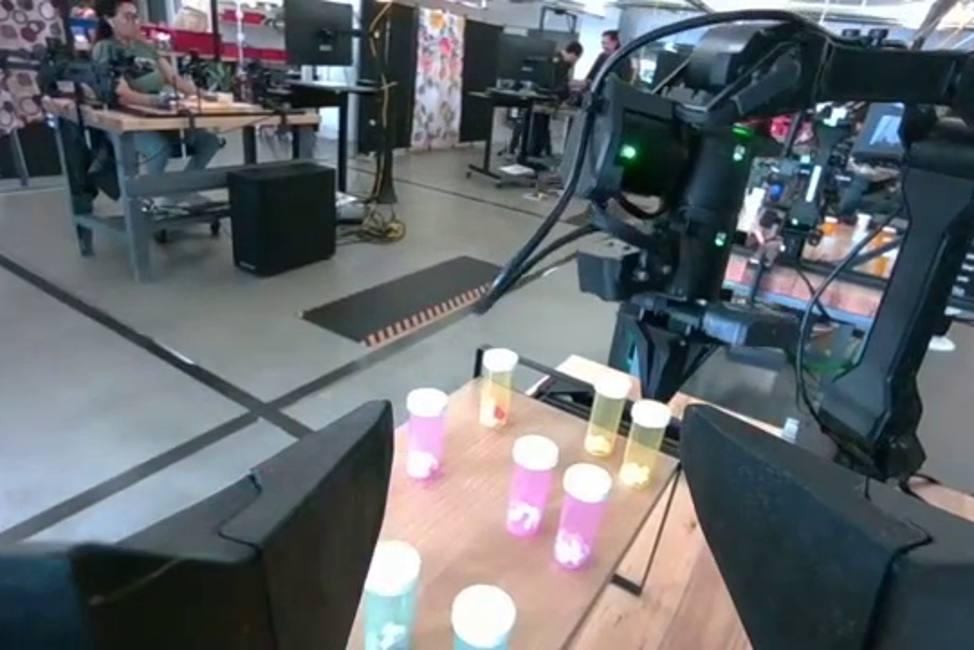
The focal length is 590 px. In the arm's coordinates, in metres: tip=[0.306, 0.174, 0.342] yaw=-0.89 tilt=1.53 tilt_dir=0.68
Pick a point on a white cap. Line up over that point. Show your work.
White cap: pixel (482, 605)
Going straight down, the gripper lands: below the picture
Error right in the picture ≈ -0.001 m
Error up in the picture ≈ 0.094 m
Picture right, in the arm's axes = (cos(yaw), sin(yaw)) = (cos(-0.89), sin(-0.89)) = (0.629, -0.777)
Picture up, in the arm's axes = (-sin(yaw), cos(yaw)) = (0.777, 0.629)
Move = error right × picture right + error up × picture up = -0.001 × (0.629, -0.777) + 0.094 × (0.777, 0.629) = (0.072, 0.060) m
Target = tip + move = (0.306, 0.174) + (0.072, 0.060) = (0.378, 0.234) m
Length of the move = √(0.072² + 0.060²) = 0.094 m
Lined up before moving (within 0.02 m)? 0.094 ≥ 0.02, so no
